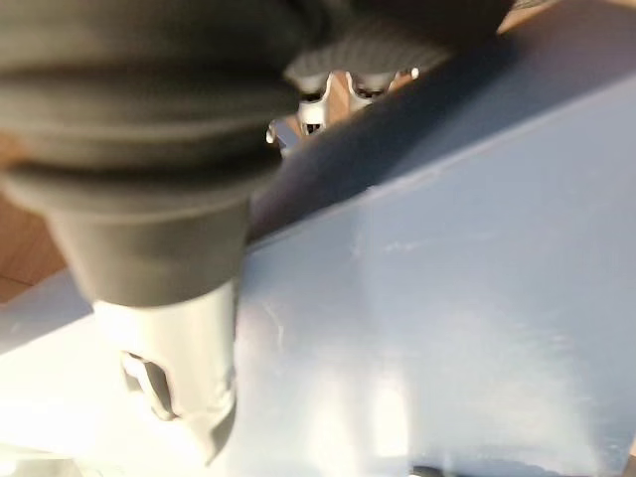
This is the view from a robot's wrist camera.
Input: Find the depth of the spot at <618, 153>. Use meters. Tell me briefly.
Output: Close to 0.052m.
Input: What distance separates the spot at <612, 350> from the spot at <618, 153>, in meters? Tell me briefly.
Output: 0.055m or so.
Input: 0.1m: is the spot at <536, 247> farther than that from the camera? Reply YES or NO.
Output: NO
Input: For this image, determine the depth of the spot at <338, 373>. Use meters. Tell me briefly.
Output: 0.108m or so.
